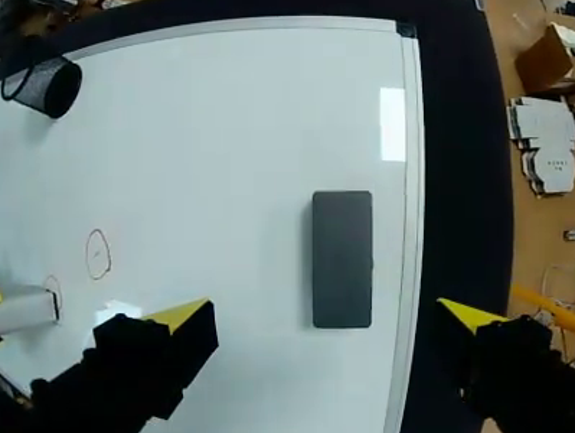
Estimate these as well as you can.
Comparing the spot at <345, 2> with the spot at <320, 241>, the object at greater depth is the spot at <345, 2>.
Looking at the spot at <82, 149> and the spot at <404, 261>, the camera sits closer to the spot at <404, 261>.
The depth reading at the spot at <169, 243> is 0.29 m.
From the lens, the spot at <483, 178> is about 0.25 m away.
